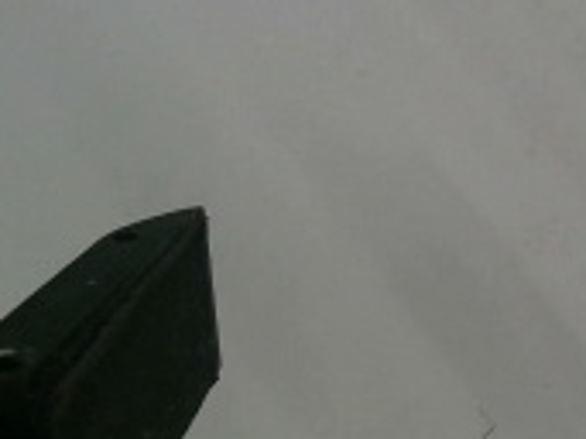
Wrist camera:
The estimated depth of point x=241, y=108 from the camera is 24.2 cm.
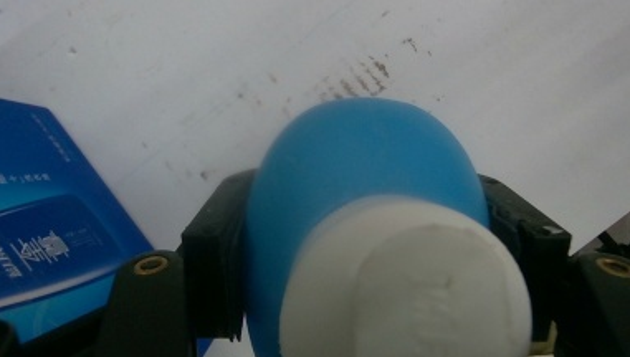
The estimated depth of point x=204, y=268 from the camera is 7.5 cm.
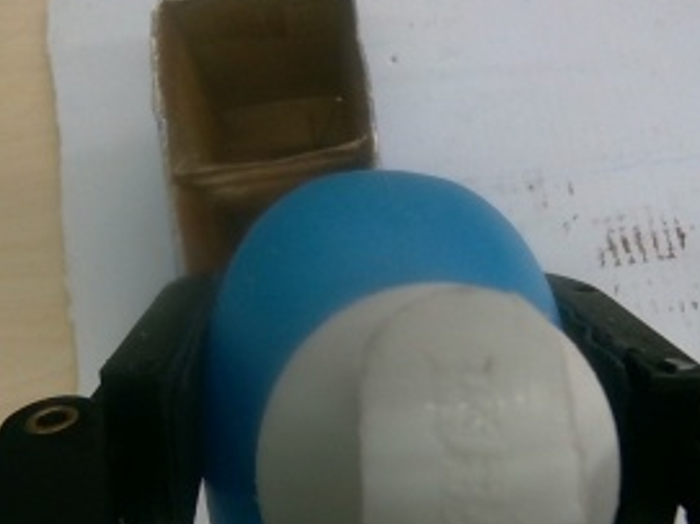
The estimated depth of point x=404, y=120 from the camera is 45.2 cm.
